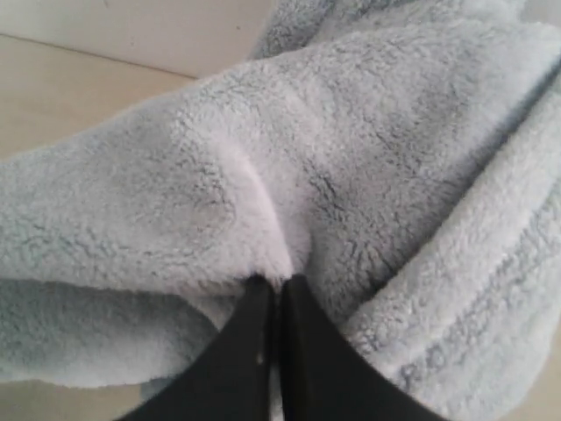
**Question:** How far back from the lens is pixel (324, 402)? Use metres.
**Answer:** It's about 0.063 metres away.

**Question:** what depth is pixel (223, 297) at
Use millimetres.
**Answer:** It's roughly 113 millimetres from the lens.

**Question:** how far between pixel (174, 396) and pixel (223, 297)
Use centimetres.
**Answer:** About 4.9 centimetres apart.

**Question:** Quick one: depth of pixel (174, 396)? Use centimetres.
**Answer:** 6.4 centimetres or so.

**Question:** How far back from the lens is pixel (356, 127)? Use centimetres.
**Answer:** The depth is 13.0 centimetres.

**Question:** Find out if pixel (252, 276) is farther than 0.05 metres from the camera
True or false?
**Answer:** True.

